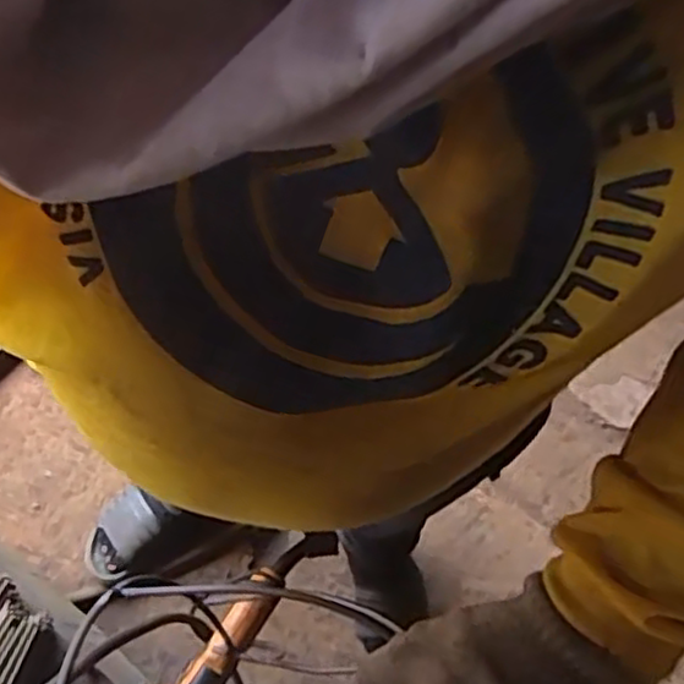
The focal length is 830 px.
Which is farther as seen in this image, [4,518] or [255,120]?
[4,518]

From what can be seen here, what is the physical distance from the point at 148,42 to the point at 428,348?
12.1 centimetres

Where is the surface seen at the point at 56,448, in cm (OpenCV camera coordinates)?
(-44.6, 16.5, 123.9)

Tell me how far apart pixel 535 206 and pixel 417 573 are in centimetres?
106.6

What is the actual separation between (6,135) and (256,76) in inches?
1.90

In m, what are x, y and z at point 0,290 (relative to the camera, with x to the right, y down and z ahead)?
(-0.125, -0.019, 0.292)

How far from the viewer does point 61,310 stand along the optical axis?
28.6cm

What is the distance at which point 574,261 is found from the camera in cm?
23.3

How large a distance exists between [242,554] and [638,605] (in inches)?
37.03

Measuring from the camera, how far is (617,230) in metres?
0.22

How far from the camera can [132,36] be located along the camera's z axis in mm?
166

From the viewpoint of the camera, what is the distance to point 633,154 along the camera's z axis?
0.21 m

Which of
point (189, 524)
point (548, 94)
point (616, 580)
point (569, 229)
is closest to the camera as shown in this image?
point (548, 94)

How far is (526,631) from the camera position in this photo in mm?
358

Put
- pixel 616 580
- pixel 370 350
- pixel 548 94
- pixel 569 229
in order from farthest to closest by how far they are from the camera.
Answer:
pixel 616 580, pixel 370 350, pixel 569 229, pixel 548 94

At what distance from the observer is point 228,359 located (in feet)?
0.87

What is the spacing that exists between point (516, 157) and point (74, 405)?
199mm

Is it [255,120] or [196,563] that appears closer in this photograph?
[255,120]

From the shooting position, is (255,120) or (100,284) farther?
(100,284)

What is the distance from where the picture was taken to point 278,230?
0.802 feet

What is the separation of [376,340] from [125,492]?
1.04 m

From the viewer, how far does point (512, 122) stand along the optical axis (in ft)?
0.64

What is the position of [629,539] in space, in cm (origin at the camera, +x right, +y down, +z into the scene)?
(11.6, 8.1, 35.0)
